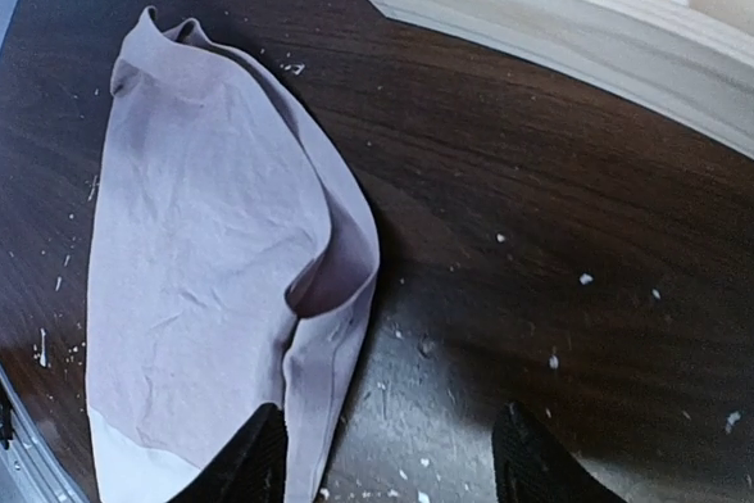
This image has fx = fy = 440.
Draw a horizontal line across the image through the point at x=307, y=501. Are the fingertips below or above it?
above
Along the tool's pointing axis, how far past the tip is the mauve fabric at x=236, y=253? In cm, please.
7.4 centimeters
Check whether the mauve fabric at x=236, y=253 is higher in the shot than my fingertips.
yes
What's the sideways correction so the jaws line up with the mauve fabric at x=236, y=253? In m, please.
left by 0.057 meters
